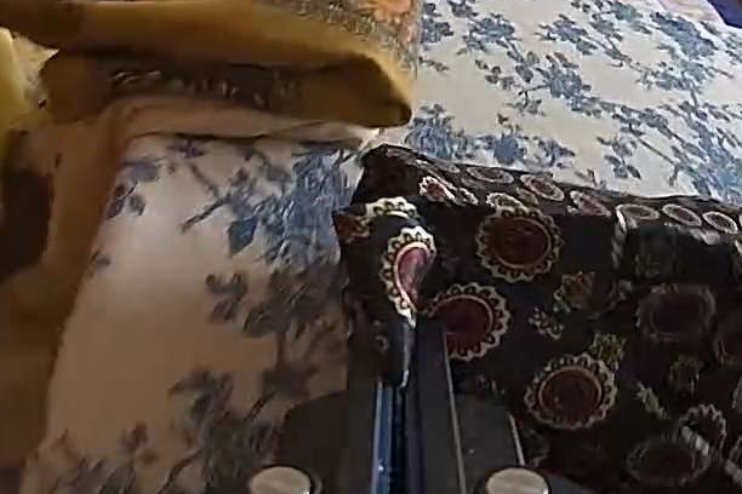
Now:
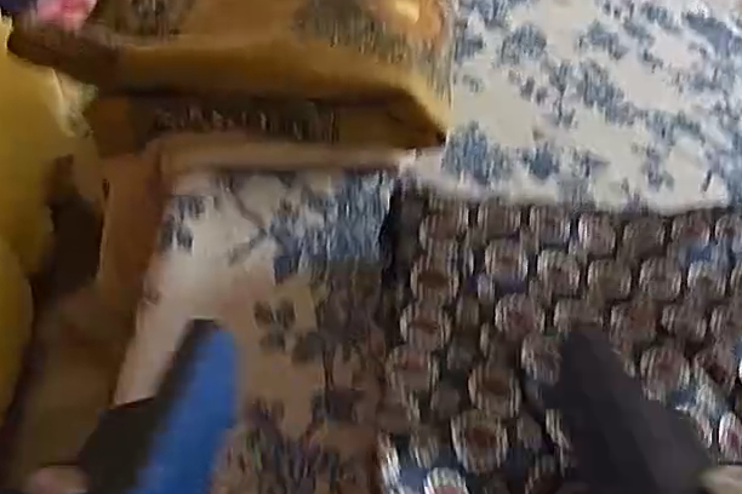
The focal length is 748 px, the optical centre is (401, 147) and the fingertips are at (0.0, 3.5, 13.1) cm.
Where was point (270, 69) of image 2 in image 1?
[233, 35]
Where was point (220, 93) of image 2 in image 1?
[180, 58]
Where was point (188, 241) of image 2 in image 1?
[140, 206]
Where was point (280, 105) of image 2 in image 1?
[242, 73]
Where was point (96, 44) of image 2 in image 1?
out of view
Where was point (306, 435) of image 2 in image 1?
[255, 409]
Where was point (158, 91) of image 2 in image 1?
[117, 51]
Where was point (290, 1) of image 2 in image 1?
out of view
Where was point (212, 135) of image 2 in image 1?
[171, 99]
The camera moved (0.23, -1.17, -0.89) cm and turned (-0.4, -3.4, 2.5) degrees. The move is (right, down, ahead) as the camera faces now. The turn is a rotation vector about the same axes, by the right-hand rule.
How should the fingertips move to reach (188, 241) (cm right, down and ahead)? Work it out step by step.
Match in image 1: (140, 206)
Lens distortion: small
Without the rotation = (140, 206) rotated by (0.4, 3.4, -2.5) degrees = (192, 210)
Parallax in y = 210 - 241 = -31 px
Pixels from centre = 210 - 147 = 63 px
Depth = (focal length * move down - pixels from centre * move ahead) / parallax = (748 * (-1.17) - 63 * (-0.89)) / (-31) = (-875.16 - (-56.07)) / (-31) = -819.09 / (-31) = 26.4 cm
Right of the camera: about -7.8 cm
Down from the camera: about 3.4 cm
From the fingertips = (right, down, depth) - fingertips = (-7.8, 3.4, 26.4) - (0.0, 3.5, 13.1) = (-7.8, -0.1, 13.3) cm
Between the fingers? no
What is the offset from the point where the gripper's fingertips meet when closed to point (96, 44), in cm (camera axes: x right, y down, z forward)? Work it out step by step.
Match in image 1: out of view, so can't triangulate
Depth by eye: about 29.2 cm
Right of the camera: about -12.7 cm
Down from the camera: about -4.3 cm
From the fingertips = (right, down, depth) - fingertips = (-12.7, -4.3, 29.2) - (0.0, 3.5, 13.1) = (-12.7, -7.8, 16.1) cm
Between the fingers? no
